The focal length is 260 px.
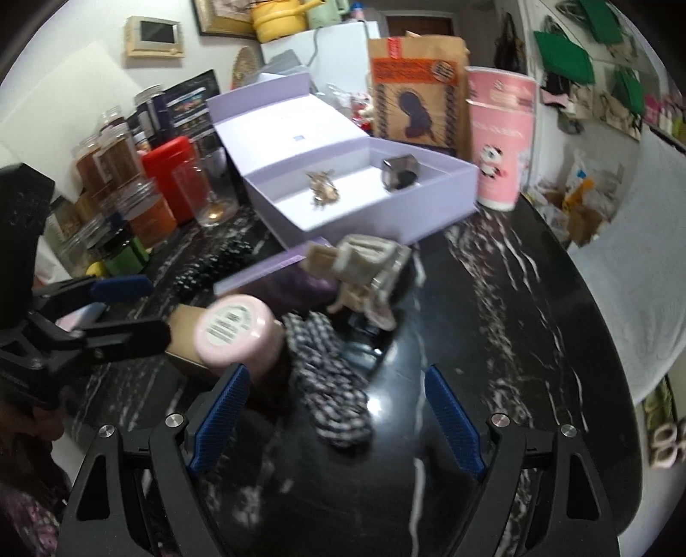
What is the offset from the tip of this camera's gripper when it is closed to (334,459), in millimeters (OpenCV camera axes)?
(-3, 61, 2)

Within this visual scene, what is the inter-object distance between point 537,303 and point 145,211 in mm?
510

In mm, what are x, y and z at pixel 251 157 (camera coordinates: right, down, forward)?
(-136, -212, 359)

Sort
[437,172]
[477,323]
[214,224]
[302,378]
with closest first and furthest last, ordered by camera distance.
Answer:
[302,378] < [477,323] < [437,172] < [214,224]

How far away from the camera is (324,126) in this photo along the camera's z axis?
40.0 centimetres

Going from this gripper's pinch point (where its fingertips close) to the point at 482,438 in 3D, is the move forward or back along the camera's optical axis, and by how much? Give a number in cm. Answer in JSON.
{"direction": "back", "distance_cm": 6.4}

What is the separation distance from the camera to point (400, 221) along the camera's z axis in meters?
0.236

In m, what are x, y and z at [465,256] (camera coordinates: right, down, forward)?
(0.123, -0.035, 0.232)

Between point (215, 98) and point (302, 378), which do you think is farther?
point (215, 98)

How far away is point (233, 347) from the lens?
125mm

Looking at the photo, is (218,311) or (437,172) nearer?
(218,311)

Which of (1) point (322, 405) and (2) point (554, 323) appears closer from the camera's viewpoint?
(1) point (322, 405)

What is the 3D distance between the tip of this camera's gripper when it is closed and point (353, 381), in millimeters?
22

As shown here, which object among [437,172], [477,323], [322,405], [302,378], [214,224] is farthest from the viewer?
[214,224]

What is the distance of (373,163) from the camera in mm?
422

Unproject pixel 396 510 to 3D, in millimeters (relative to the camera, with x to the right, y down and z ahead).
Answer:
(31, 117, 104)

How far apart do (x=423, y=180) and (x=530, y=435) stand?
35.3 centimetres

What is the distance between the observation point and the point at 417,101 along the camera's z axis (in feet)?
1.017

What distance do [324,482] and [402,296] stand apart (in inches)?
5.93

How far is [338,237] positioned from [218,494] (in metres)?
0.211

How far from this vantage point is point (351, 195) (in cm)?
35.3

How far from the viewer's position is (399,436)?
135 mm

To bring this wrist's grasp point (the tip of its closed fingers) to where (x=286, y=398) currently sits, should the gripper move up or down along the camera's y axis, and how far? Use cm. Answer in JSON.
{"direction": "down", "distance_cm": 3.5}

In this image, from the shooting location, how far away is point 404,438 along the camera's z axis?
0.134 m

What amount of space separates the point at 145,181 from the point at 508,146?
0.517m

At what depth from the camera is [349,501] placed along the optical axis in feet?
0.368

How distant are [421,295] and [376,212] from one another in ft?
0.261
